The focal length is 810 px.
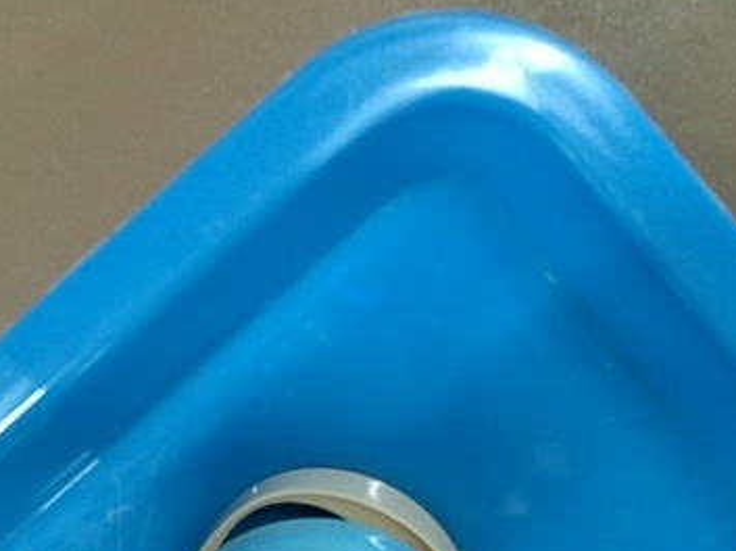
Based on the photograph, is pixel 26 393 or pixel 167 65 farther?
pixel 167 65

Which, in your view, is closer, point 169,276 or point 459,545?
point 169,276

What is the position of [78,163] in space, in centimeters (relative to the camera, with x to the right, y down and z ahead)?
(-5.9, -2.2, 16.4)

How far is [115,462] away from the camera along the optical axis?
0.162m

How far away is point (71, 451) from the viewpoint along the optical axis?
0.153m

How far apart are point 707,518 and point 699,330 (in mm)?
50

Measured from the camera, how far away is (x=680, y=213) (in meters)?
0.129

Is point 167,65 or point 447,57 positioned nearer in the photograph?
point 447,57

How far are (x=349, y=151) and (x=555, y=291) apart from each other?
54mm

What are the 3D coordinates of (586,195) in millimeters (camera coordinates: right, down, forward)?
(36, -13, 132)

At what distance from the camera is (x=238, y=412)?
162 mm

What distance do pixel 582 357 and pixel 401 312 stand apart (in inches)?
1.46

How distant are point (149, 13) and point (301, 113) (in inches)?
2.15

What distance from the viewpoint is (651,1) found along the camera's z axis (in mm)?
159

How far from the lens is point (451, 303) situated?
0.160 meters

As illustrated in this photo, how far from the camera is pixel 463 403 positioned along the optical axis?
0.161 m

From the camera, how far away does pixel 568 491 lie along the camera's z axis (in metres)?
0.160

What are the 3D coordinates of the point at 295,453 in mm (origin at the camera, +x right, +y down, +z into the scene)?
(-15, 36, 162)

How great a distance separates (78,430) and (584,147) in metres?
0.102

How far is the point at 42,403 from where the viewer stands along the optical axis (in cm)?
13.3

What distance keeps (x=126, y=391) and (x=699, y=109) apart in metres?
0.123
